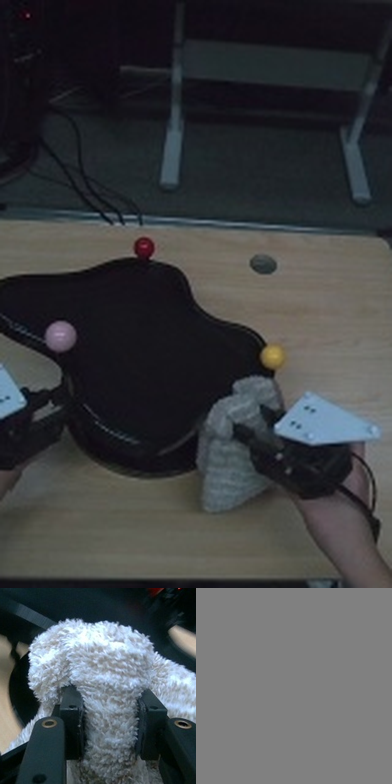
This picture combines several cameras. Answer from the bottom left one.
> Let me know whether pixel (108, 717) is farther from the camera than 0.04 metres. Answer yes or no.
yes
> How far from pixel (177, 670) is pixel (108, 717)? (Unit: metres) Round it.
The distance is about 0.06 metres.
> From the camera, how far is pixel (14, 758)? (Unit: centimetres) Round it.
Approximately 6 centimetres.
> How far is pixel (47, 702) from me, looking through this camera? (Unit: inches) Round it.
Pixel (47, 702) sits about 4 inches away.
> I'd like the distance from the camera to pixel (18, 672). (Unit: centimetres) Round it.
That's 29 centimetres.
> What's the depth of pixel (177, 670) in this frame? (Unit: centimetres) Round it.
The camera is 11 centimetres from pixel (177, 670).
